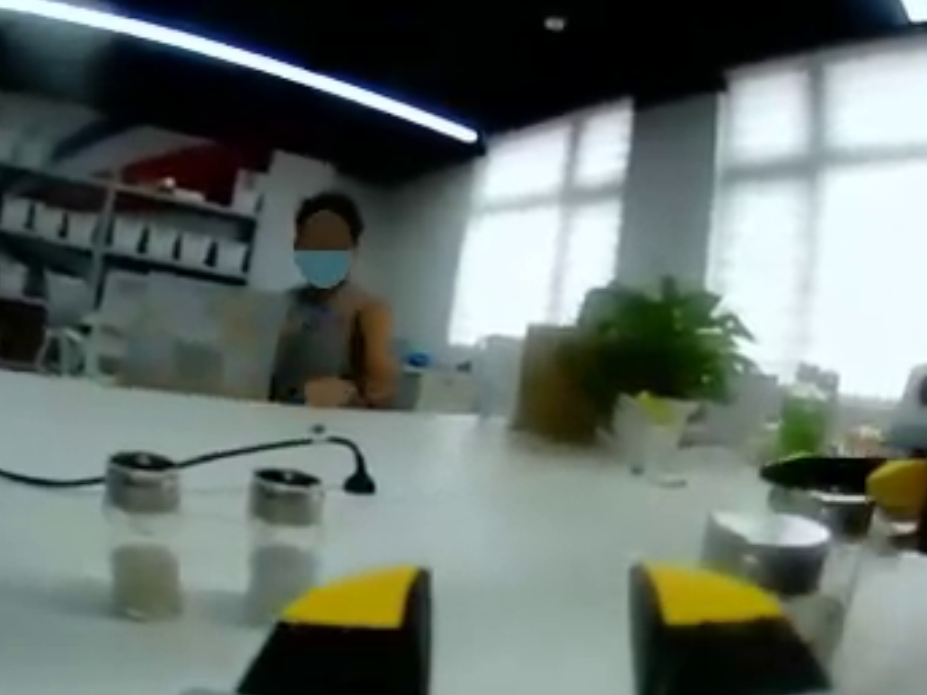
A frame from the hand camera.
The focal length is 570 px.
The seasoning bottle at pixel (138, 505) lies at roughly 23.9 cm from the camera.
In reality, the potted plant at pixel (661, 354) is 34.2 cm wide.
